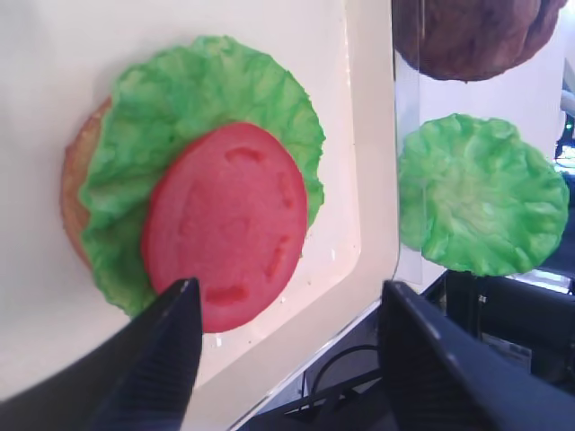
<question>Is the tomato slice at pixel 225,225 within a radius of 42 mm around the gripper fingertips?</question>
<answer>Nope</answer>
